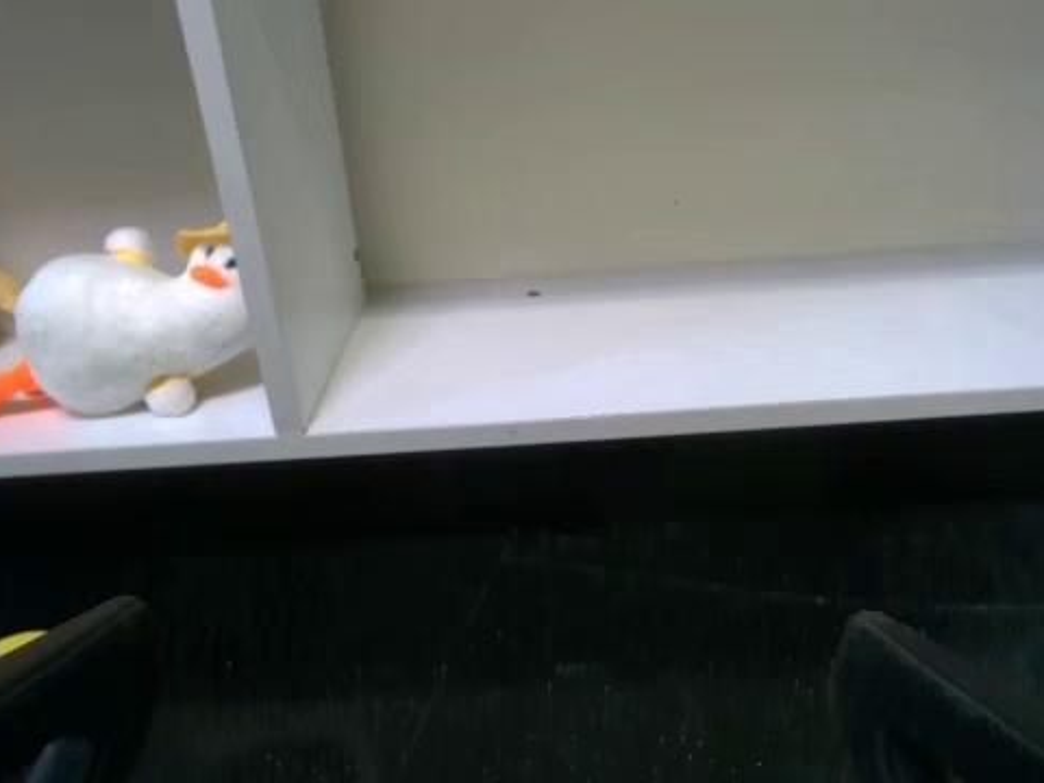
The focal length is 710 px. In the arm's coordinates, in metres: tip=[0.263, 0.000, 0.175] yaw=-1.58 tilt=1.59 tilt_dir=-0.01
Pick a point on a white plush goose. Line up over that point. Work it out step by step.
White plush goose: pixel (131, 327)
Where the gripper would land: below the image
Gap right in the image: about -0.170 m
Gap up in the image: about 0.215 m
Image right, in the arm's axes = (cos(yaw), sin(yaw)) = (cos(-1.58), sin(-1.58)) = (-0.009, -1.000)
Image up, in the arm's axes = (-sin(yaw), cos(yaw)) = (1.000, -0.009)
Move = gap right * image right + gap up * image up = -0.170 * (-0.009, -1.000) + 0.215 * (1.000, -0.009) = (0.217, 0.168) m
Target = tip + move = (0.263, 0.000) + (0.217, 0.168) = (0.480, 0.168) m
Distance to move = sqrt(0.217^2 + 0.168^2) = 0.274 m
Lined up before the move (within 0.02 m)? 0.274 >= 0.02, so no
